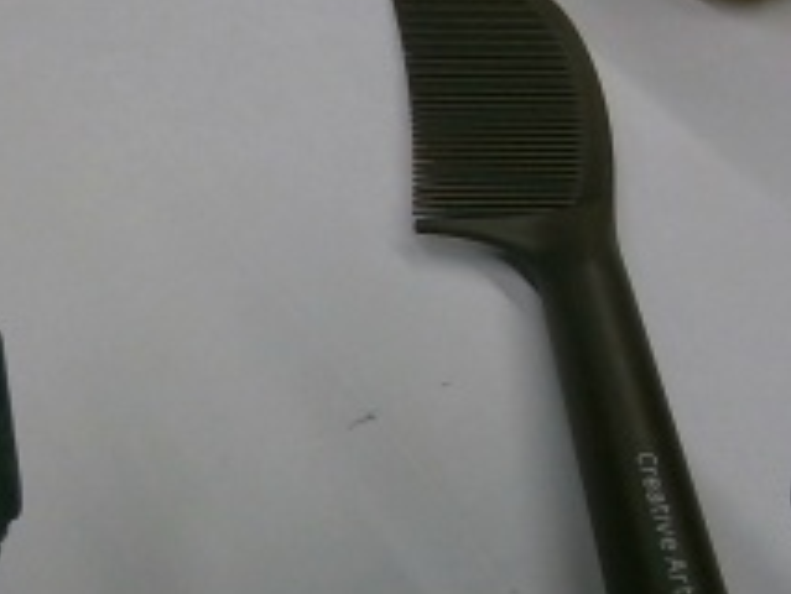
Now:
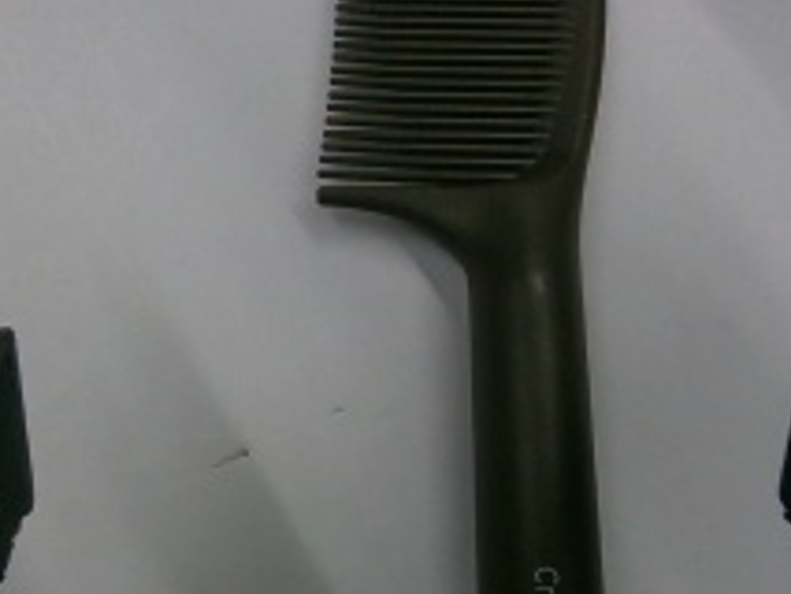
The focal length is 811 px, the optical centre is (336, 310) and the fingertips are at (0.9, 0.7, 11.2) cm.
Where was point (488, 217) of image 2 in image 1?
[545, 234]
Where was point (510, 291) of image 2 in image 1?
[572, 278]
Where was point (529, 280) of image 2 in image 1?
[585, 268]
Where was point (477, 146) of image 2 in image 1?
[529, 190]
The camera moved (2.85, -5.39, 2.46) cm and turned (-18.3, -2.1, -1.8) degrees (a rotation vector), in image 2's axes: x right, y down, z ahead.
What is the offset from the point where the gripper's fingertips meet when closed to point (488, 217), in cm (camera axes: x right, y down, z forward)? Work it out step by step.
In image 1: (545, 234)
Lens distortion: small
Corrected for the turn = (545, 234) rotated by (18.3, 2.1, 1.8) degrees = (604, -40)
Disparity in y = -40 − 217 = -257 px
Pixels from centre = -40 − 310 = -350 px
Depth = (focal length × move down − pixels from centre × move ahead) / disparity = (811 × (-5.39) − (-350) × 2.46) / (-257) = (-4371.29 − (-861)) / (-257) = -3510.29 / (-257) = 13.7 cm
Right of the camera = (x − centre x) × depth / focal length = (488 − 336) × 13.7 / 811 = 2.6 cm
Down from the camera = (y − centre y) × depth / focal length = (217 − 310) × 13.7 / 811 = -1.6 cm
Offset = (right, down, depth) − fingertips = (2.6, -1.6, 13.7) − (0.9, 0.7, 11.2) = (1.7, -2.3, 2.5) cm
If I closed now, would that point be between the fingertips? no
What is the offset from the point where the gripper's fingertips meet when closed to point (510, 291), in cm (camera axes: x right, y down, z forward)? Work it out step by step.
In image 1: (572, 278)
Lens distortion: small
Corrected for the turn = (572, 278) rotated by (18.3, 2.1, 1.8) degrees = (627, 13)
Disparity in y = 13 − 291 = -278 px
Pixels from centre = 13 − 310 = -297 px
Depth = (focal length × move down − pixels from centre × move ahead) / disparity = (811 × (-5.39) − (-297) × 2.46) / (-278) = (-4371.29 − (-730.62)) / (-278) = -3640.67 / (-278) = 13.1 cm
Right of the camera = (x − centre x) × depth / focal length = (510 − 336) × 13.1 / 811 = 2.8 cm
Down from the camera = (y − centre y) × depth / focal length = (291 − 310) × 13.1 / 811 = -0.3 cm
Offset = (right, down, depth) − fingertips = (2.8, -0.3, 13.1) − (0.9, 0.7, 11.2) = (1.9, -1.0, 1.9) cm
If I closed now, would that point be between the fingertips? no
